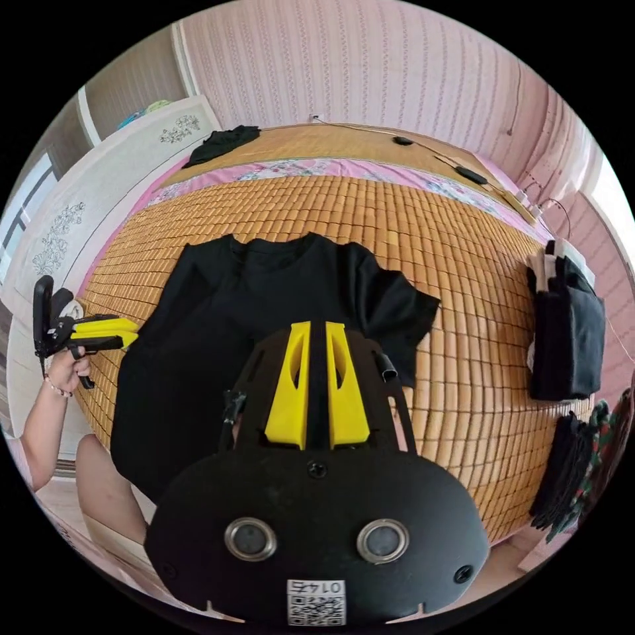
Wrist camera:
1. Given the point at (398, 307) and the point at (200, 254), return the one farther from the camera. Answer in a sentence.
The point at (200, 254) is the more distant one.
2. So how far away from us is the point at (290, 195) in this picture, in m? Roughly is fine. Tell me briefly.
Somewhere near 0.37 meters.
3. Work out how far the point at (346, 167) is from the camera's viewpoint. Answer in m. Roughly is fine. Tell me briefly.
Close to 0.41 meters.
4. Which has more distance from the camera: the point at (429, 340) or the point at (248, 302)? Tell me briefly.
Probably the point at (248, 302).
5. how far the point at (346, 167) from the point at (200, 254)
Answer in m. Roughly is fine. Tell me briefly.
Roughly 0.45 meters.
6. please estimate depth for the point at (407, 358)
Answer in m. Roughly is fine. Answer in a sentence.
I'd estimate 0.20 meters.
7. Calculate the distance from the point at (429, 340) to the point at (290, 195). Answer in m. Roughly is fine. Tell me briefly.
About 0.41 meters apart.
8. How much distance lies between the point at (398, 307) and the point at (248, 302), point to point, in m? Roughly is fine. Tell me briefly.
Best guess: 0.21 meters.
